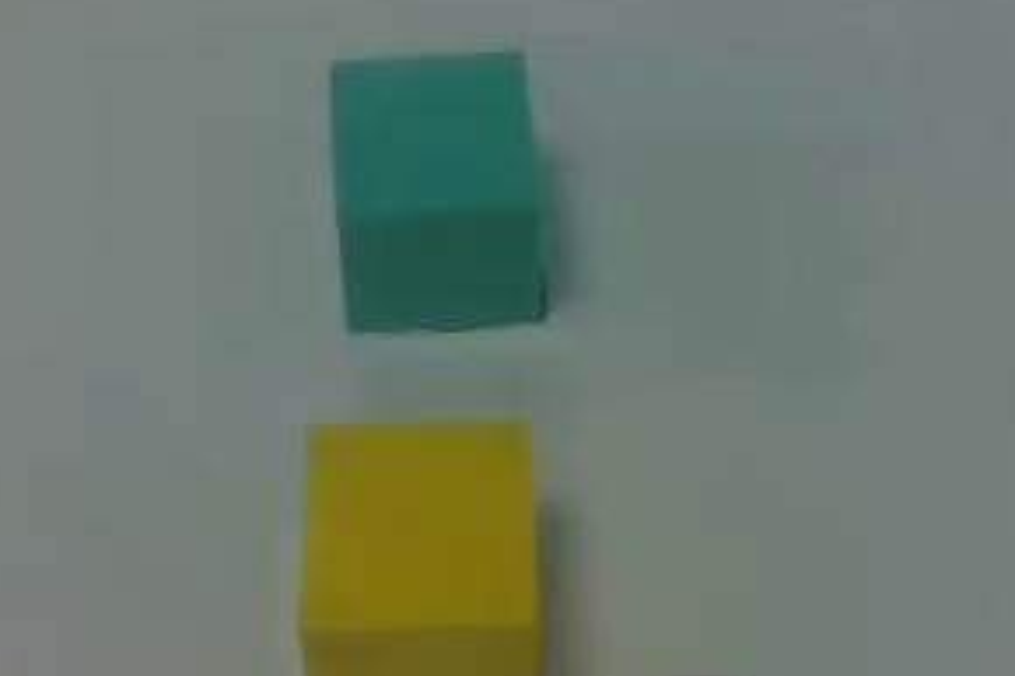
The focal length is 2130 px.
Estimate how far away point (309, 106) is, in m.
0.48
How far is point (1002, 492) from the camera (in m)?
0.42
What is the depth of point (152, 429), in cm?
42.5
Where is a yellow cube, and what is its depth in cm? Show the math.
Pixel: (418, 590)
Edges: (302, 576), (537, 576)
Size in pixels = 537 - 302 = 235 px
Physical size ~ 4.0 cm
Depth = focal length * physical size / size in pixels = 2130 * 4.0 / 235 = 36.3 cm
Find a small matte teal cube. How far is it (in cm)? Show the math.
Pixel: (435, 152)
Edges: (431, 57), (446, 330)
Size in pixels = sqrt((446 - 431)**2 + (330 - 57)**2) = 273 px
Physical size ~ 5.6 cm
Depth = focal length * physical size / size in pixels = 2130 * 5.6 / 273 = 43.7 cm
